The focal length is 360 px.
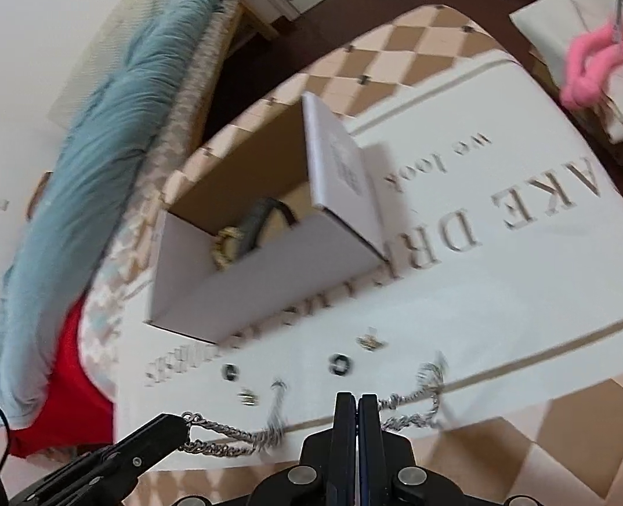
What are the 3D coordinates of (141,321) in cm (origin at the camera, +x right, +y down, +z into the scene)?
(-22.6, 8.1, 42.8)

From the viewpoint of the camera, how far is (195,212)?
0.330 meters

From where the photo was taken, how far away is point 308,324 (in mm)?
245

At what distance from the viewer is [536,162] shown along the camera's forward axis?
0.187 meters

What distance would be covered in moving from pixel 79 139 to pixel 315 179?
0.690 metres

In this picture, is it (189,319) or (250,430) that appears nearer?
(250,430)

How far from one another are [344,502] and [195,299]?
190 millimetres

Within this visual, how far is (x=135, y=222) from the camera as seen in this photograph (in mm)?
595

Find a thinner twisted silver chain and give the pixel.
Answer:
(420, 397)

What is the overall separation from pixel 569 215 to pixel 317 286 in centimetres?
16.6

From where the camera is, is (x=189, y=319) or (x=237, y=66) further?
(x=237, y=66)

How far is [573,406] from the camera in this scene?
4.82 inches

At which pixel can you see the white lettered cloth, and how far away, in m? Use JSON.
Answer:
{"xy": [533, 290], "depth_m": 0.160}

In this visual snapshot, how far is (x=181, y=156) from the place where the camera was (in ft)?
2.382

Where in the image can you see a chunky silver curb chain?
[234, 436]

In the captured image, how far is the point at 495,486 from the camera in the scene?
128 mm

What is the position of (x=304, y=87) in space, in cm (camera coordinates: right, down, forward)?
(-1.3, -20.0, 39.9)

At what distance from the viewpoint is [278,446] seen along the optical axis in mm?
218

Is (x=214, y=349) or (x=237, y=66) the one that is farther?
(x=237, y=66)

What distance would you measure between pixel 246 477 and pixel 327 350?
117mm
